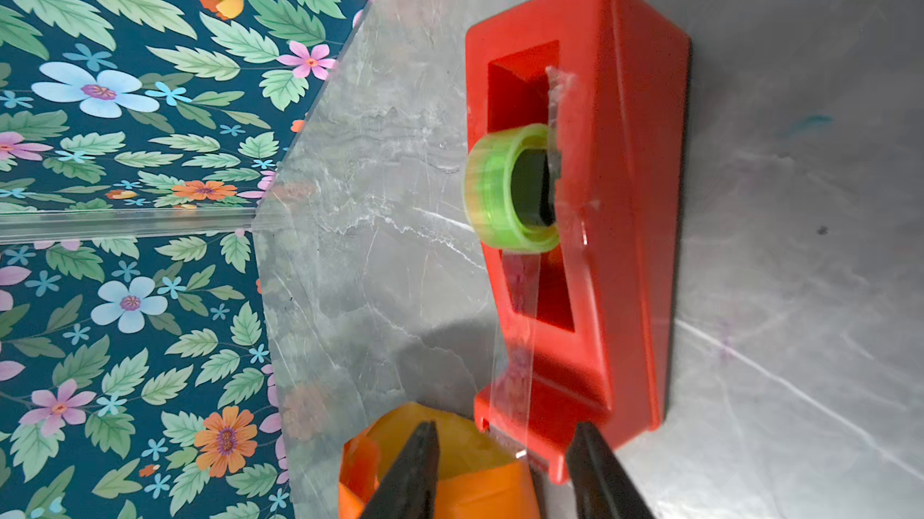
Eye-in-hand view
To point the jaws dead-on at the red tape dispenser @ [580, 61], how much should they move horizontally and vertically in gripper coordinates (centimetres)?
Right by 2.3 centimetres, up by 8.2 centimetres

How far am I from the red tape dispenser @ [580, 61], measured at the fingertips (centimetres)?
Roughly 9.8 centimetres

